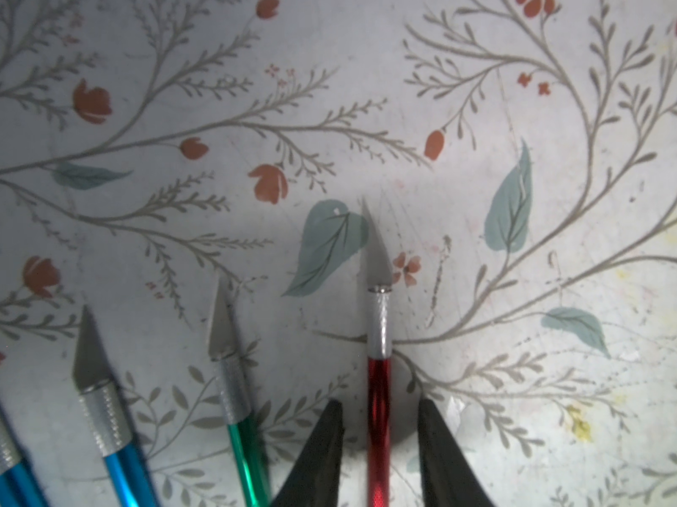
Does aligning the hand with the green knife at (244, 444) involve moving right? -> no
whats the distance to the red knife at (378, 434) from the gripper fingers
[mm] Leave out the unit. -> 6
